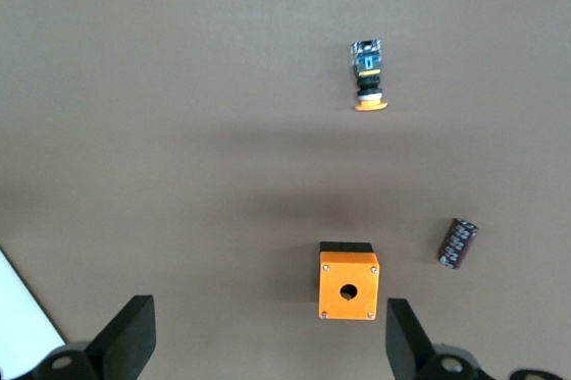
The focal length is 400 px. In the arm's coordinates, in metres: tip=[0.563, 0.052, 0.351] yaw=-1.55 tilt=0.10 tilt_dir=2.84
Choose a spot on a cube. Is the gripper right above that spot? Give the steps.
Cube: at (347, 281)
Spot straight below the gripper: (297, 153)
Offset right in the picture ≈ 0.061 m
Offset up in the picture ≈ -0.150 m
Picture right, in the arm's axes = (cos(yaw), sin(yaw)) = (cos(-1.55), sin(-1.55)) = (0.021, -1.000)
Picture up, in the arm's axes = (-sin(yaw), cos(yaw)) = (1.000, 0.021)
Move = offset right * picture right + offset up * picture up = 0.061 * (0.021, -1.000) + (-0.150) * (1.000, 0.021) = (-0.149, -0.064) m
New position = tip + move = (0.563, 0.052) + (-0.149, -0.064) = (0.414, -0.012) m
Length of the move = sqrt((-0.149)^2 + (-0.064)^2) = 0.162 m
Lined up (within 0.02 m)? 0.162 >= 0.02, so no
